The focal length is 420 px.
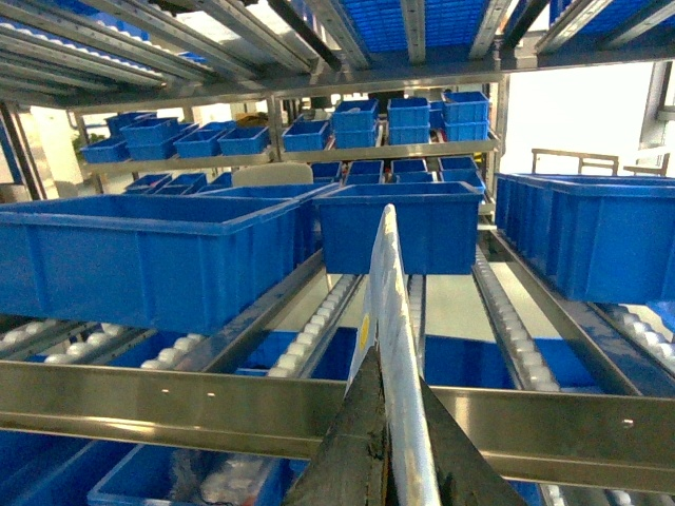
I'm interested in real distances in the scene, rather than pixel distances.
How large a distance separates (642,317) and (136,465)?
40.30 inches

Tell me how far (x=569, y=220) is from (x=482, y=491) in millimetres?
688

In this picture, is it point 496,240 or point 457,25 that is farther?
point 496,240

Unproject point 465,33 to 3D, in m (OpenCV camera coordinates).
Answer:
(0.276, -0.524, 0.966)

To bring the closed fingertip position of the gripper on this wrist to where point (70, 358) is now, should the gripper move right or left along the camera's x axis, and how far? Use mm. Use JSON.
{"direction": "left", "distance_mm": 393}

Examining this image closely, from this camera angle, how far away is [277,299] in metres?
0.72

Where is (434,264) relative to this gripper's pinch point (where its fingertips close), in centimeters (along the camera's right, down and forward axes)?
(17.0, -1.6, 75.7)

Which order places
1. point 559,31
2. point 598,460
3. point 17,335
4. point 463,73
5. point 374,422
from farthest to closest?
point 463,73
point 559,31
point 17,335
point 598,460
point 374,422

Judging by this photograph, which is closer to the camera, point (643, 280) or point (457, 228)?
point (643, 280)

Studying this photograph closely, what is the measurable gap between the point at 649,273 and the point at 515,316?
187 mm

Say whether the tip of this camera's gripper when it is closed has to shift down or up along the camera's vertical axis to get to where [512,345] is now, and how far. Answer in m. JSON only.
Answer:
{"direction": "down", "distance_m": 0.095}

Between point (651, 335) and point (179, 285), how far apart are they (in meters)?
0.64

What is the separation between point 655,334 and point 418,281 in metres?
0.40

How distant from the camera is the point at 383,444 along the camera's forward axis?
0.08 m

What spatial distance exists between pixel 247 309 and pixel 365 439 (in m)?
0.62

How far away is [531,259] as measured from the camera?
88.5 centimetres

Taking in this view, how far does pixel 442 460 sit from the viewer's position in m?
0.07

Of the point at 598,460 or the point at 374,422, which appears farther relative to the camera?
the point at 598,460

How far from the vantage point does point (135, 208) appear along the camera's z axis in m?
0.96

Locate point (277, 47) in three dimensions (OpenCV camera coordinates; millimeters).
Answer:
(-153, -481, 950)

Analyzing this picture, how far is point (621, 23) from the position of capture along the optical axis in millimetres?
930

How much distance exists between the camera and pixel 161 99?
128.4 cm

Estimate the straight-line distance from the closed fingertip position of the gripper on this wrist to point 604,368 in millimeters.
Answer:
499

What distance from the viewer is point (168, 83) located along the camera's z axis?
1.26 meters

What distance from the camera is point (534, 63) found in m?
1.04

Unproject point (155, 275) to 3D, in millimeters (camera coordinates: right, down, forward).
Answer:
(-272, 22, 602)

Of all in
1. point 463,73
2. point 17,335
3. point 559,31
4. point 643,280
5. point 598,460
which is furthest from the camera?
point 463,73
